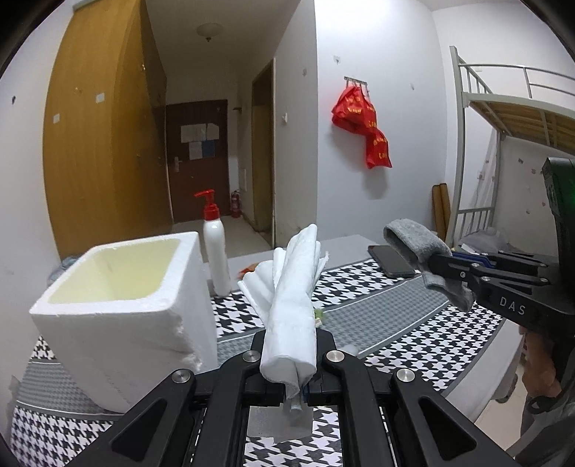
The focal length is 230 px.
I'd like the distance from the camera to the surface at (212, 136). [feet]
approx. 11.2 ft
What distance is there between the surface at (262, 79) and the surface at (212, 136), in feet?
approx. 5.2 ft
What is the distance between the camera and the surface at (331, 258), in feet?
approx. 1.9 ft
I'd like the distance from the camera to the surface at (285, 325). [feet]
approx. 0.2 ft
As seen in the photo, which lies farther from the camera: the surface at (450, 110) or the surface at (139, 359)?
the surface at (450, 110)
What's the z-distance of the surface at (262, 79) from the camera, in feet?
approx. 7.1 ft
From where this photo was taken, how far away is the surface at (286, 242), in feet?
approx. 6.9 ft
